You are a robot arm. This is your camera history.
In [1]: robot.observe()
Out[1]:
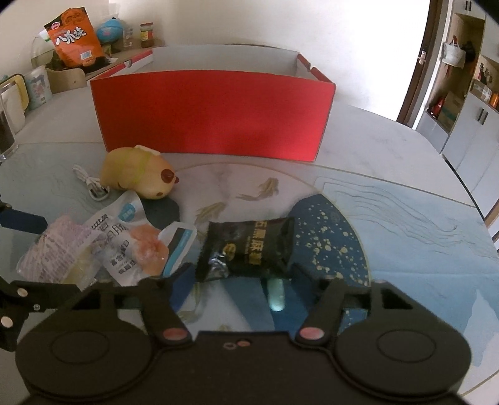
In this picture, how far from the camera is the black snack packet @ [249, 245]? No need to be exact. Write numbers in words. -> fourteen centimetres
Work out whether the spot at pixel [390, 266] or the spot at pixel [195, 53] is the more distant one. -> the spot at pixel [195, 53]
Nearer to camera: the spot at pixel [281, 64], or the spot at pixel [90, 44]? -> the spot at pixel [281, 64]
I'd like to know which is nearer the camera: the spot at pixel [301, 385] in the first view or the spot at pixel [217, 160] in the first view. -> the spot at pixel [301, 385] in the first view
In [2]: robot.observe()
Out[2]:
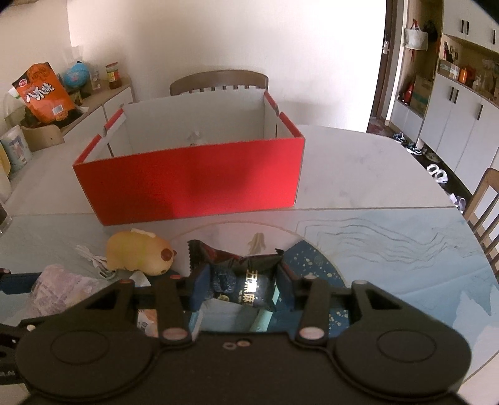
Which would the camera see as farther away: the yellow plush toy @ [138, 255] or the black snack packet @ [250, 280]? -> the yellow plush toy
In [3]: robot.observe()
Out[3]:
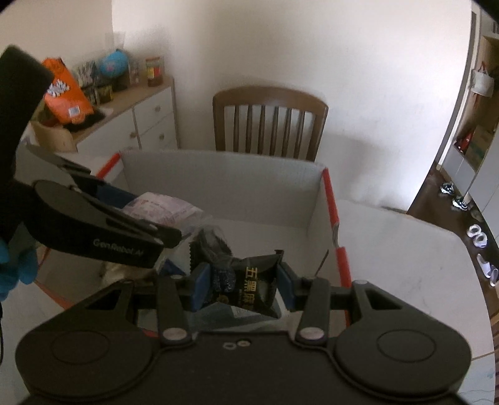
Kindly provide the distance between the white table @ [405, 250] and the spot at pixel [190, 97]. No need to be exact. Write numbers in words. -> one hundred three centimetres
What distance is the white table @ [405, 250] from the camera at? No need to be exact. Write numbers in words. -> thirty-one centimetres
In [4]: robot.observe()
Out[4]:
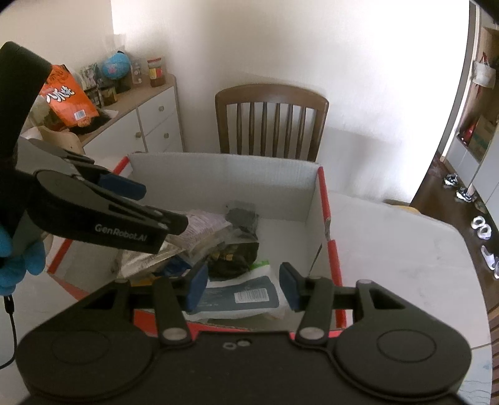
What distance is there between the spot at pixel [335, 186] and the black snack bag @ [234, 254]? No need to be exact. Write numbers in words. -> one hundred three centimetres
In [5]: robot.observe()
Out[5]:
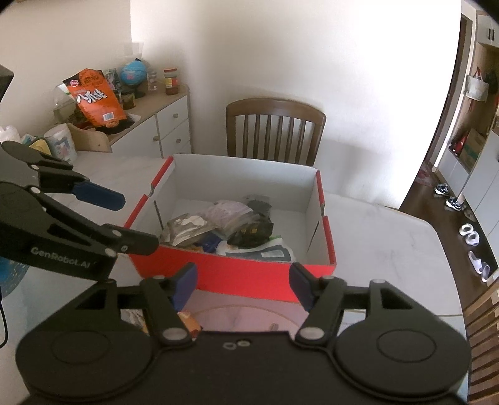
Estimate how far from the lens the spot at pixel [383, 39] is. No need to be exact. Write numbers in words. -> sixty-five centimetres
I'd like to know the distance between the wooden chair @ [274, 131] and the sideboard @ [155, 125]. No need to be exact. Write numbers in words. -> fifty-five centimetres
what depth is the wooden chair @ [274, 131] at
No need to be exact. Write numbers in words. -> one hundred seven centimetres
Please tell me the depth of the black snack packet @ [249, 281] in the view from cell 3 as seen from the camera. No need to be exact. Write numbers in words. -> fourteen centimetres
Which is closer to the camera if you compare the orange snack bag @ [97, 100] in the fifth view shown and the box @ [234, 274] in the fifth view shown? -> the box
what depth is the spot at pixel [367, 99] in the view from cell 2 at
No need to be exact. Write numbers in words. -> one hundred four centimetres
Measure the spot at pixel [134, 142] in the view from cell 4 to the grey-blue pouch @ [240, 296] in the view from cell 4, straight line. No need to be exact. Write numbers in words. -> seventy-seven centimetres
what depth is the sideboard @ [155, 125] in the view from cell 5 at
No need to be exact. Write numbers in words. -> eighty-seven centimetres
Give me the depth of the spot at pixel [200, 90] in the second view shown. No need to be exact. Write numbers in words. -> ninety-six centimetres
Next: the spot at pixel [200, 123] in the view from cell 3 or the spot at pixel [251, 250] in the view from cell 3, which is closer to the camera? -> the spot at pixel [251, 250] in the view from cell 3
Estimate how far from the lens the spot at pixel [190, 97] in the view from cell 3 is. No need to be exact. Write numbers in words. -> ninety-seven centimetres
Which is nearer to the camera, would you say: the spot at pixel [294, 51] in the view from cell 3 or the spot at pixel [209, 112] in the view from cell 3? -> the spot at pixel [294, 51] in the view from cell 3
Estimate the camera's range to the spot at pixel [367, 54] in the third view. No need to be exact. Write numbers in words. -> sixty-five centimetres
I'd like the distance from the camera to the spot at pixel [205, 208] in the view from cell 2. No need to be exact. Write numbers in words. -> thirty centimetres
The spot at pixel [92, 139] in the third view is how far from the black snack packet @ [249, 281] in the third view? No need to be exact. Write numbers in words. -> sixty-eight centimetres
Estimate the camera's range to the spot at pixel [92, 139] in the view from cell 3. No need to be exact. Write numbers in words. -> fifty-six centimetres
